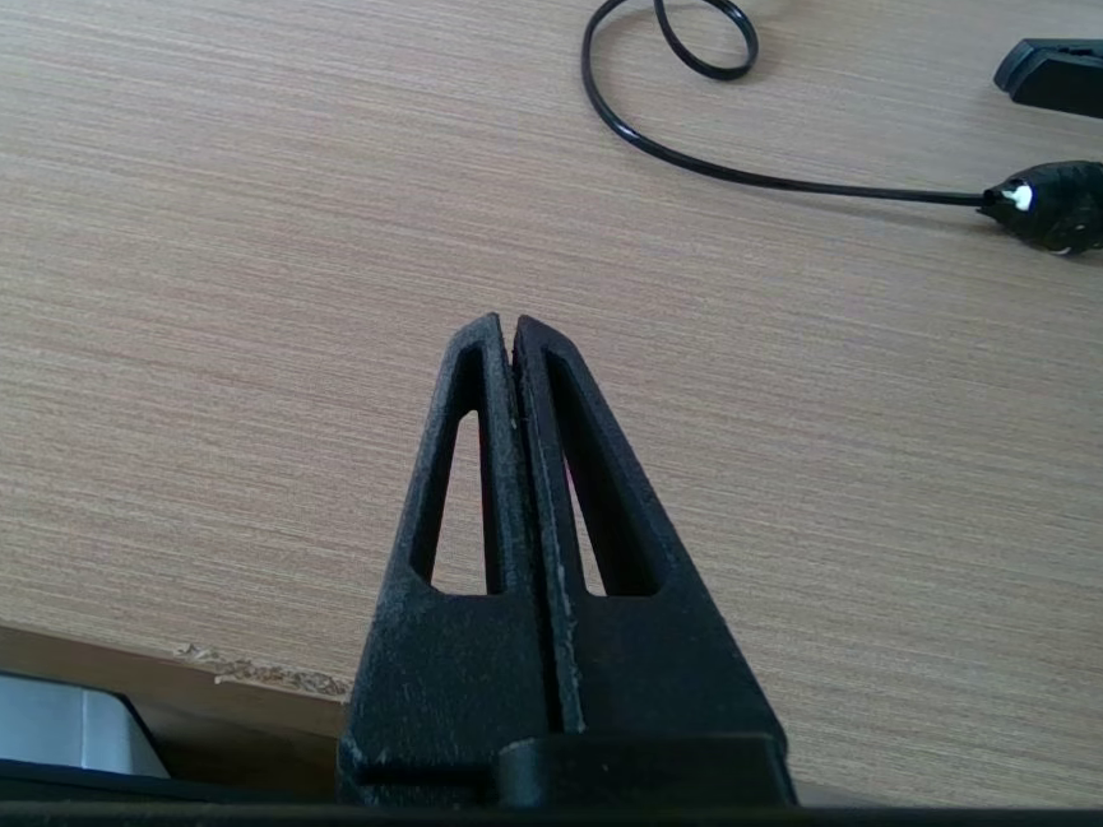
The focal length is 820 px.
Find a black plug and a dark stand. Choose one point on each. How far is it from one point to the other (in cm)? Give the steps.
Black plug: pixel (1060, 205), depth ~ 28.7 cm
Dark stand: pixel (1085, 82), depth ~ 34.7 cm
Difference in the image plane ~ 8.7 cm
Depth difference = 34.7 - 28.7 = 6.0 cm
Straight-line distance = sqrt(difference in the image plane**2 + depth difference**2) = sqrt(8.7**2 + 6.0**2) = 10.6 cm
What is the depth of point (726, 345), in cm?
25.7
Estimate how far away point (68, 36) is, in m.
0.321
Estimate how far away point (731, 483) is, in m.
0.226
